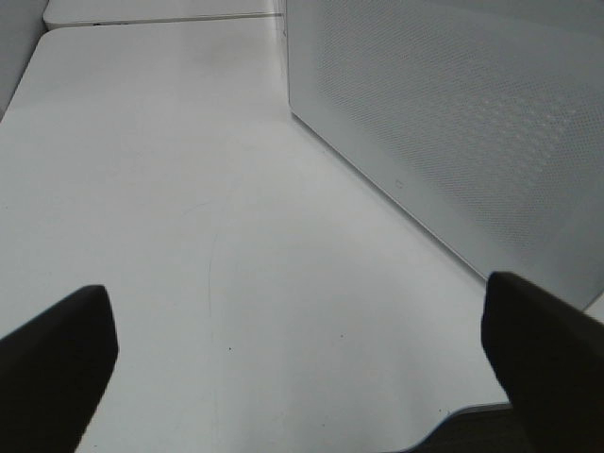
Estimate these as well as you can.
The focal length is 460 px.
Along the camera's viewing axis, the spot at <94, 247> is 44 cm out.
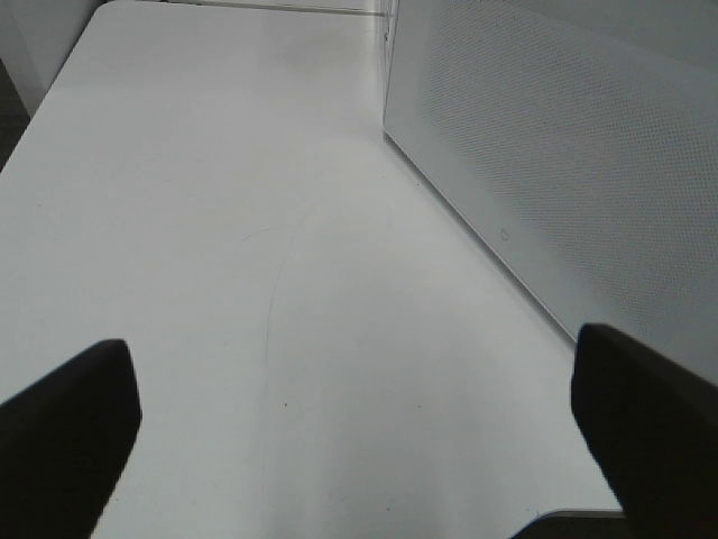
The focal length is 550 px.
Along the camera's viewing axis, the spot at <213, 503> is 33 cm out.
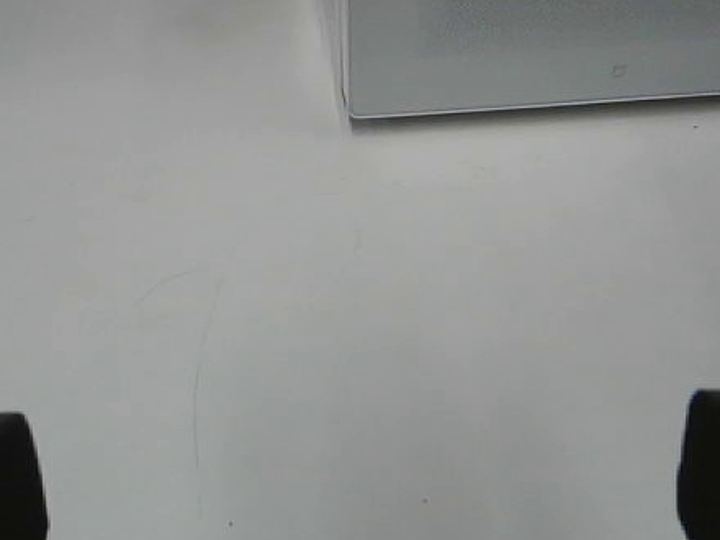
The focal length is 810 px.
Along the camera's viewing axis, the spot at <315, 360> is 43 cm out.
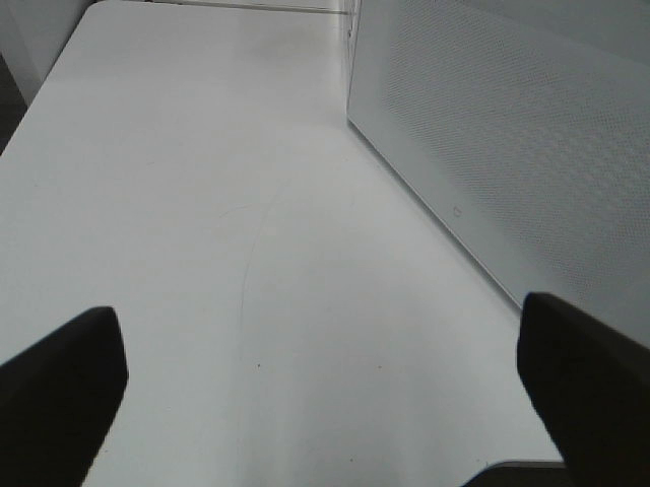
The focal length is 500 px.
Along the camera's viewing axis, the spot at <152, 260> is 42 cm out.
